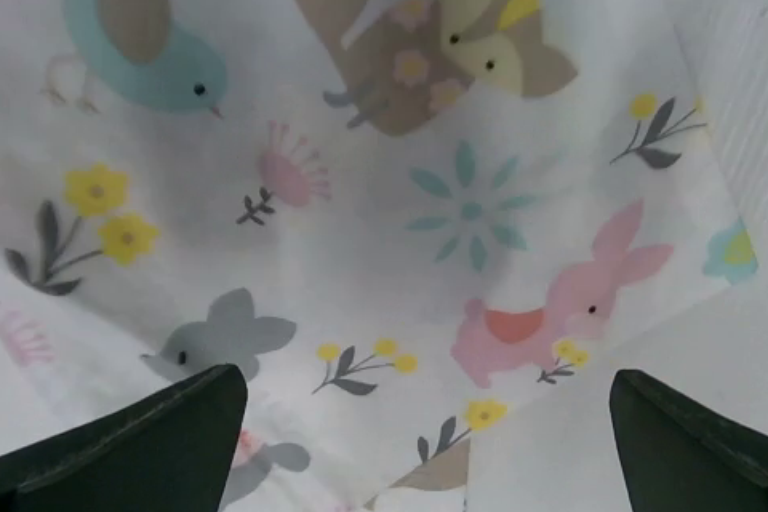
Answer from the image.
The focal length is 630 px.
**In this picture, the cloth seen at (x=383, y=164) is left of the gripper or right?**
left

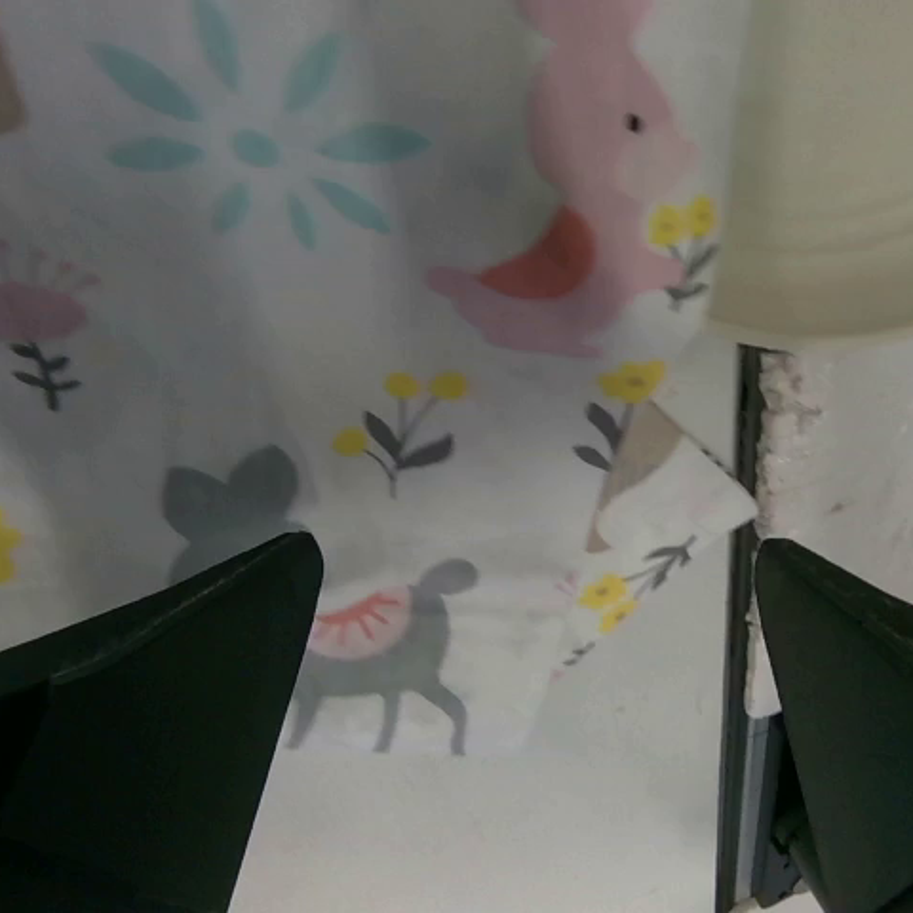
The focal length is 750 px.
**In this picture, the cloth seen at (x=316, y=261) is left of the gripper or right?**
left

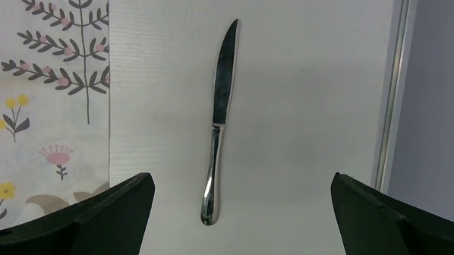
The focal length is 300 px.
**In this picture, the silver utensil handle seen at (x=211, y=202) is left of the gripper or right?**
left

